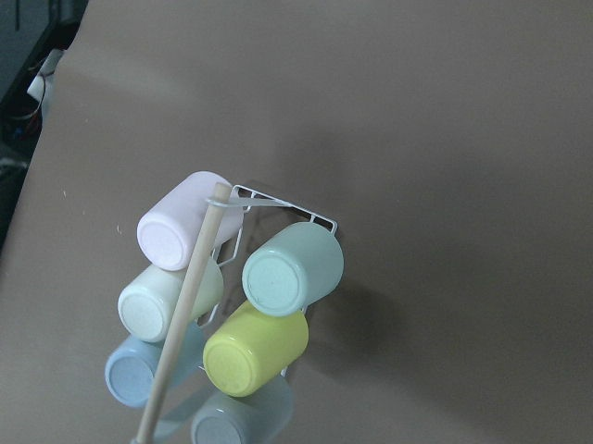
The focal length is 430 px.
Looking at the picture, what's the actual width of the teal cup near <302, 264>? About 6.2 cm.
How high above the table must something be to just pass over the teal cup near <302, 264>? About 15.7 cm.
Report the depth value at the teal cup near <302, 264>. About 32.6 cm.
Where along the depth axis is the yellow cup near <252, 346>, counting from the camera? About 33.6 cm.
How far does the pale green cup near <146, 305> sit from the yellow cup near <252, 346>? About 9.2 cm.
